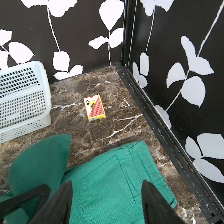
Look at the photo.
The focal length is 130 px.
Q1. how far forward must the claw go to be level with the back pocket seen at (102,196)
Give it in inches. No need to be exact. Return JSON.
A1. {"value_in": 5}

